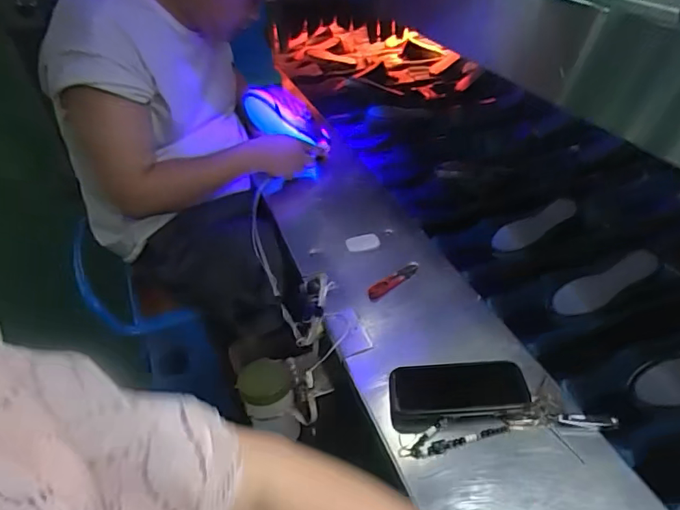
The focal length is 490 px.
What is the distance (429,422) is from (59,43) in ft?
2.559

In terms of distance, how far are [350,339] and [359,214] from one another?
330 millimetres

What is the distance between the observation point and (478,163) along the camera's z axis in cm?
101.5

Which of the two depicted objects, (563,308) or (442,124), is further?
(442,124)

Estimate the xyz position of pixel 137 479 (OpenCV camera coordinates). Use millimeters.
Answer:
(-90, 101, 226)

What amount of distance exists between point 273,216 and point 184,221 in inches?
6.57

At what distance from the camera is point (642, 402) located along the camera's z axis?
60.4cm

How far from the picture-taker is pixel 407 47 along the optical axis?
6.007 feet

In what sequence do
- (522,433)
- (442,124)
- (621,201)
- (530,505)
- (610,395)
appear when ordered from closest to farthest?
(530,505) → (522,433) → (610,395) → (621,201) → (442,124)

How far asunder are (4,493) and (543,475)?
1.610 ft

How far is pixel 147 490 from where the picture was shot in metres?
0.227

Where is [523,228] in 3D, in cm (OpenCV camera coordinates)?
(33.9, -4.9, 87.1)

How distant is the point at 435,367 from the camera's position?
61.7cm

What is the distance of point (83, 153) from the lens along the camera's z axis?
3.027 ft

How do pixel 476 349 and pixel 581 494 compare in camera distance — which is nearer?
pixel 581 494

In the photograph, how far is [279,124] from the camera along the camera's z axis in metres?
1.085

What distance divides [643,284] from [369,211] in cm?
50.1

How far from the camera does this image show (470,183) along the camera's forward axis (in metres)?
0.999

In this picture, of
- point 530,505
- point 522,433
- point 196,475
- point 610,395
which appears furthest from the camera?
point 610,395

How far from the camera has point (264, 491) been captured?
12.56 inches

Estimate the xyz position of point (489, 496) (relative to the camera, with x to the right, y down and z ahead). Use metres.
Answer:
(0.157, 0.253, 0.486)

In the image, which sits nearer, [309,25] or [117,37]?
[117,37]

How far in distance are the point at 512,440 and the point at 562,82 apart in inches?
41.94
